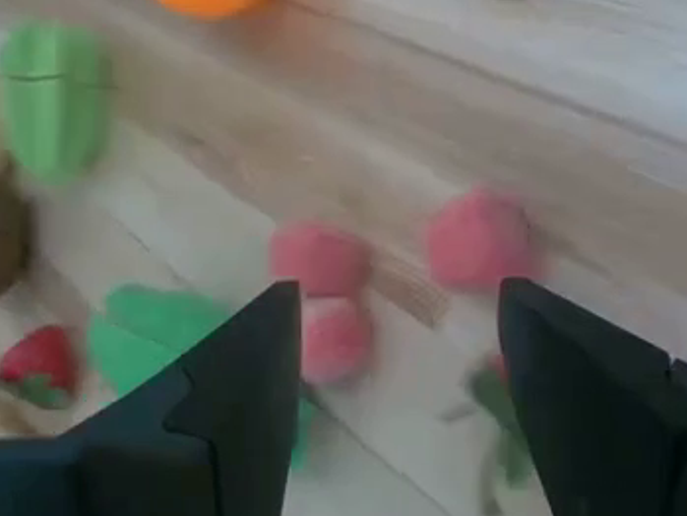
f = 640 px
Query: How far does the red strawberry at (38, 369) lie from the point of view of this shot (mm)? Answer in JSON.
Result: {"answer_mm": 288}
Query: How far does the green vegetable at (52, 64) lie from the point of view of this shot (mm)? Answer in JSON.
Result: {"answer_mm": 295}
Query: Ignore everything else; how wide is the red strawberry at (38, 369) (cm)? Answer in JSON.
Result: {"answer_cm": 3.2}
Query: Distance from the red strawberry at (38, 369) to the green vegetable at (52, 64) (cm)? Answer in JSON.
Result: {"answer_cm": 13.9}
